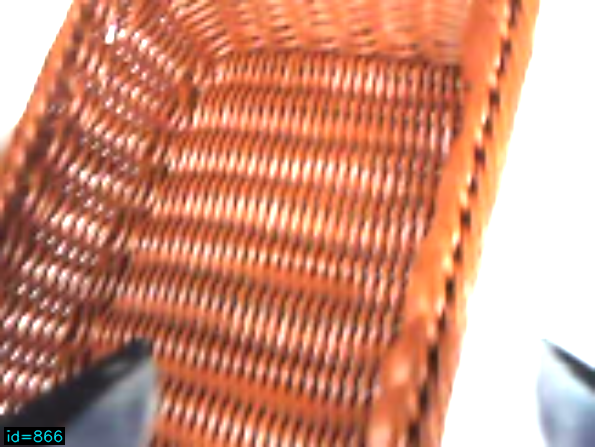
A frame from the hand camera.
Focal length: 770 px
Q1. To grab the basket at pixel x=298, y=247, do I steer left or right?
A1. Looks like left.

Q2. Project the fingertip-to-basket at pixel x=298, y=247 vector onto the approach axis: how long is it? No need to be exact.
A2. The basket at pixel x=298, y=247 is 7 inches ahead.

